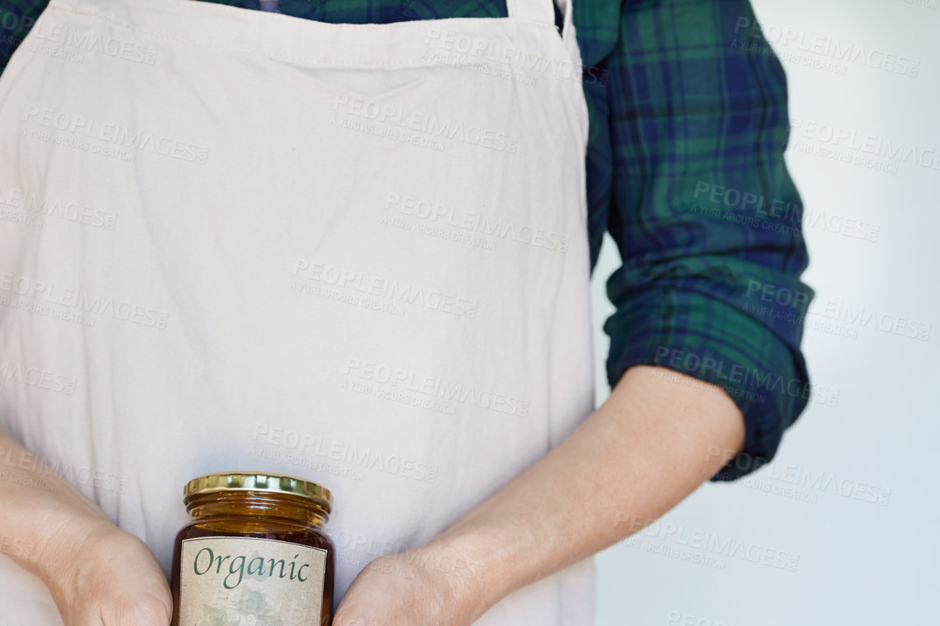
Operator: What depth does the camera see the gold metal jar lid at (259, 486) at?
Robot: ~78.8 centimeters
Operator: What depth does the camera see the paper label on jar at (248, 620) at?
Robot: ~77.0 centimeters
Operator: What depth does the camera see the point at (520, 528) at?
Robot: ~88.1 centimeters
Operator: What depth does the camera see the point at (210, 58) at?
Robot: ~94.1 centimeters
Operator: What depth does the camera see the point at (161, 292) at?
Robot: ~92.4 centimeters
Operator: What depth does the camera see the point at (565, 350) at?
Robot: ~98.4 centimeters
